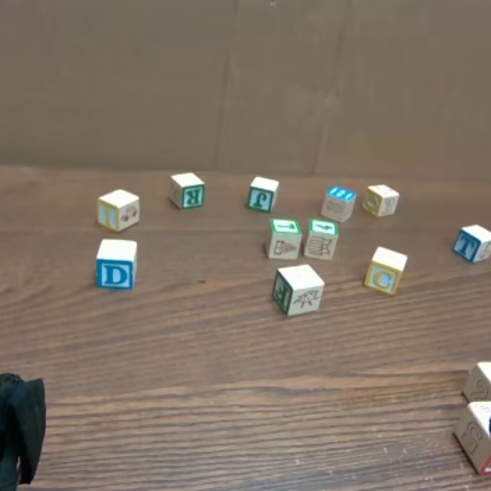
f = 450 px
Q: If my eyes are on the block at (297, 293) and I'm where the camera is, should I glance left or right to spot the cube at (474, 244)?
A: right
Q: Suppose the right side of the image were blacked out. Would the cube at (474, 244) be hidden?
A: yes
